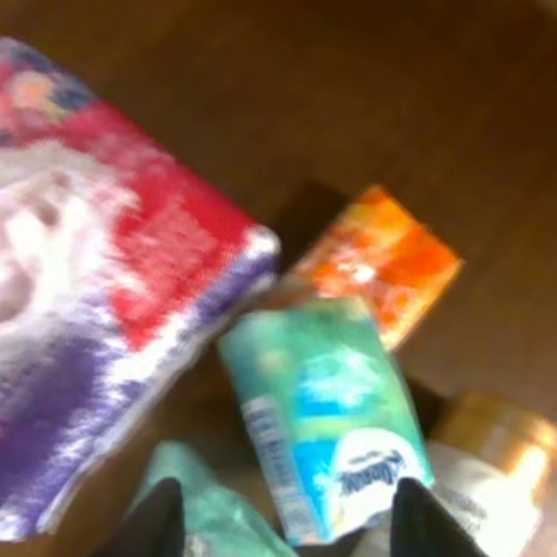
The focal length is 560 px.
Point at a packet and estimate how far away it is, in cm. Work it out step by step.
Position in the image: (327, 404)
Edges: (290, 310), (368, 521)
Apparent span = √((368 − 290)² + (521 − 310)²) = 225 px
Real span ≈ 7.4 cm
Distance from the camera = focal length × real span / apparent span = 560 × 7.4 / 225 = 18.4 cm
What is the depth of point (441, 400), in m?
0.247
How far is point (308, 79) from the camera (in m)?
0.273
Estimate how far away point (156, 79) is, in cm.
26.2
